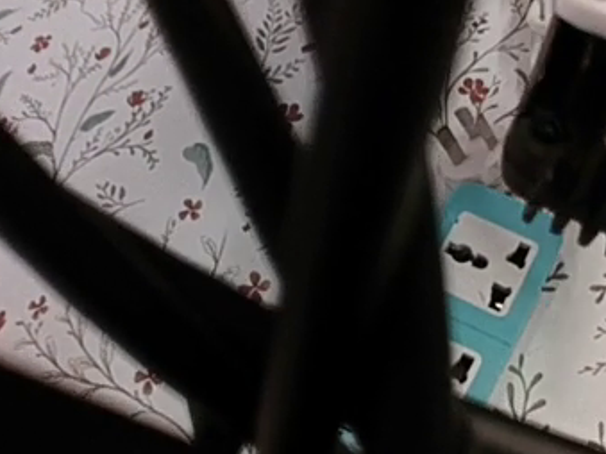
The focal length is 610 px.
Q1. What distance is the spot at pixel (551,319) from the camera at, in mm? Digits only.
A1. 236

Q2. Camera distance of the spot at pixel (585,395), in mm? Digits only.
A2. 219

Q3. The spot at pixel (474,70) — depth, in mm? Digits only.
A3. 301

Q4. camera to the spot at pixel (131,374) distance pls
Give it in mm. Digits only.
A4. 262

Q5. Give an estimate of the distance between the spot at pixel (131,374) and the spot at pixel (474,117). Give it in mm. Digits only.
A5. 203

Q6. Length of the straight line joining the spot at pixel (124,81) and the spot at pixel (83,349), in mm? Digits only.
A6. 160

